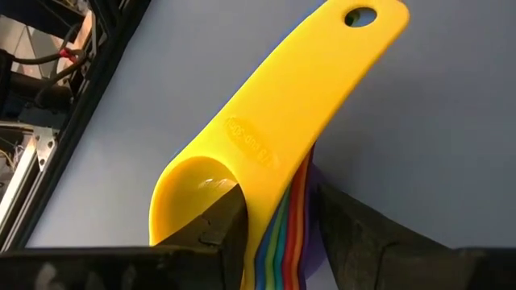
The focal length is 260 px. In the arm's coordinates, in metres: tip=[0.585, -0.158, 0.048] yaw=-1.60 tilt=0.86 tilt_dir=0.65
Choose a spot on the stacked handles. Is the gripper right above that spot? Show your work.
Stacked handles: at (289, 211)
Going straight down, the gripper lands at: (284, 192)
Gap right in the picture ≈ 0.006 m
Gap up in the picture ≈ -0.008 m
Picture right, in the arm's axes = (cos(yaw), sin(yaw)) = (cos(-1.60), sin(-1.60)) = (-0.029, -1.000)
Picture up, in the arm's axes = (-sin(yaw), cos(yaw)) = (1.000, -0.029)
Move = gap right × picture right + gap up × picture up = 0.006 × (-0.029, -1.000) + (-0.008) × (1.000, -0.029) = (-0.008, -0.006) m
Goal = tip + move = (0.585, -0.158) + (-0.008, -0.006) = (0.577, -0.164) m
Length of the move = √((-0.008)² + (-0.006)²) = 0.010 m
Lined up (within 0.02 m)? 0.010 < 0.02, so yes
